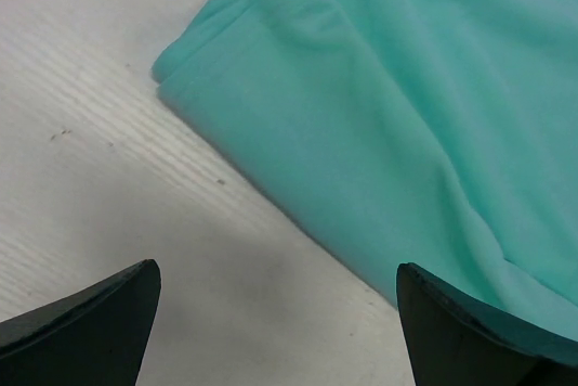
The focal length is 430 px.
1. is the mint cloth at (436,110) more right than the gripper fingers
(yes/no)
yes
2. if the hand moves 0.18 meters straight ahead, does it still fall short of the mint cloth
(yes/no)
no
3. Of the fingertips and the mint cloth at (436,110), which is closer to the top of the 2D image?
the mint cloth at (436,110)
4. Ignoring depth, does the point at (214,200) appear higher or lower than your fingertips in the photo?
higher
